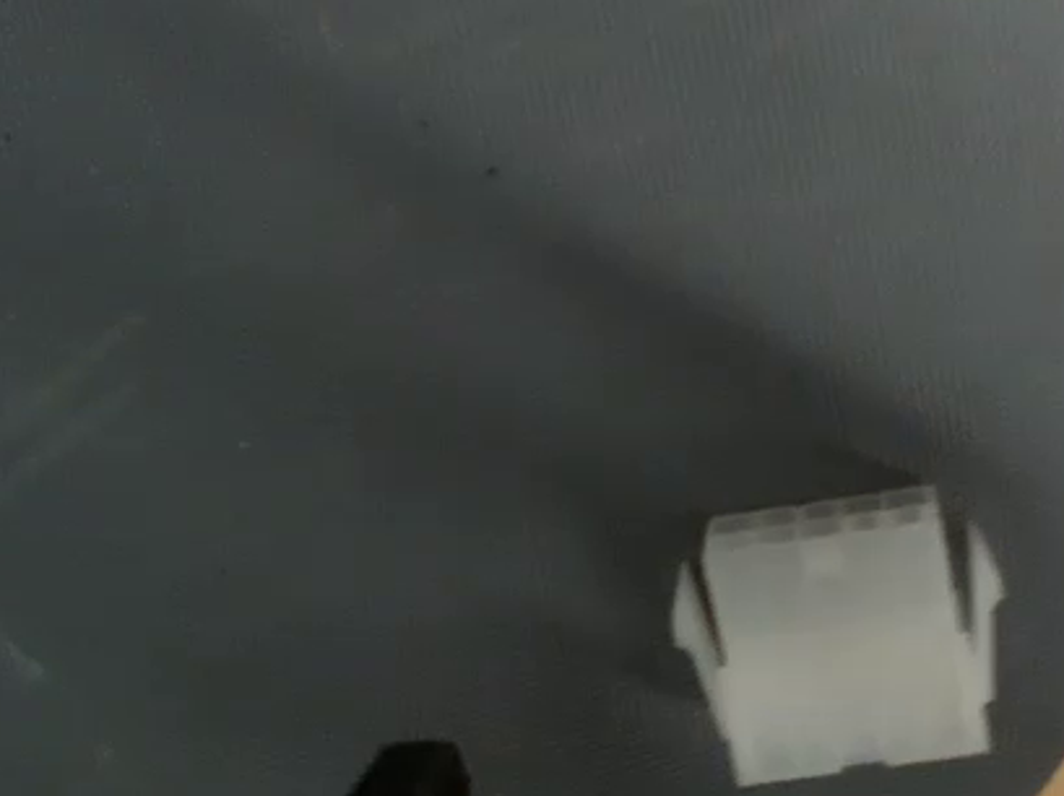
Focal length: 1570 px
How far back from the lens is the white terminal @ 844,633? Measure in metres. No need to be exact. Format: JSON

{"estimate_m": 0.15}

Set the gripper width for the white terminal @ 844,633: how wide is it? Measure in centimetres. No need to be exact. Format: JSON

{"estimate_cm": 3}

